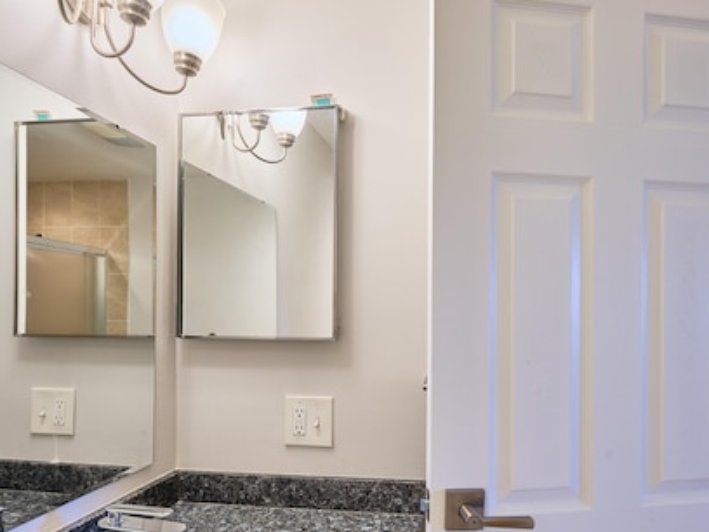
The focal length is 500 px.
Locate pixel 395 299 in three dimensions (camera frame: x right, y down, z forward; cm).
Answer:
(11, 9, 132)

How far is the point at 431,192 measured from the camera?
991 mm

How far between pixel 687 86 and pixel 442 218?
1.92 feet

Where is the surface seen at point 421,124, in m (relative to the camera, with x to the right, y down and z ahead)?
(0.17, -0.36, 1.36)

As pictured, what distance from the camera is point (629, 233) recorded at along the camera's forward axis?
102 cm

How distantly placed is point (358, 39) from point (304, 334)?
80 centimetres

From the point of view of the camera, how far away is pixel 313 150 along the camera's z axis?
1355mm

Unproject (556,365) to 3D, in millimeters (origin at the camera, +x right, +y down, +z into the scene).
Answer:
(396, 199, 980)

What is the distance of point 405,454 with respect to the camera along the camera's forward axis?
1.28 meters

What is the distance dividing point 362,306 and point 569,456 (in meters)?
0.60

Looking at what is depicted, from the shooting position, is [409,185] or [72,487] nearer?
[72,487]

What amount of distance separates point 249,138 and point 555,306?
2.92ft

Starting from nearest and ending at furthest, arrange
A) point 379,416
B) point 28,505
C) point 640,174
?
point 28,505
point 640,174
point 379,416

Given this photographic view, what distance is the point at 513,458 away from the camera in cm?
95

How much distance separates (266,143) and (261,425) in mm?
758

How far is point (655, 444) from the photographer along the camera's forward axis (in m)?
1.00

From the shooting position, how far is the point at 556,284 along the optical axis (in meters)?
1.00

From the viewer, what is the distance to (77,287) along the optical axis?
3.53 feet

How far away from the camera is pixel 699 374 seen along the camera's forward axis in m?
1.01

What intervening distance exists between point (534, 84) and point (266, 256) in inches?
29.2

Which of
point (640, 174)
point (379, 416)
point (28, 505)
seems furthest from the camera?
point (379, 416)

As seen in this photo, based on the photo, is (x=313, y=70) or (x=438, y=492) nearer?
(x=438, y=492)

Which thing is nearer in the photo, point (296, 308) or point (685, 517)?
point (685, 517)
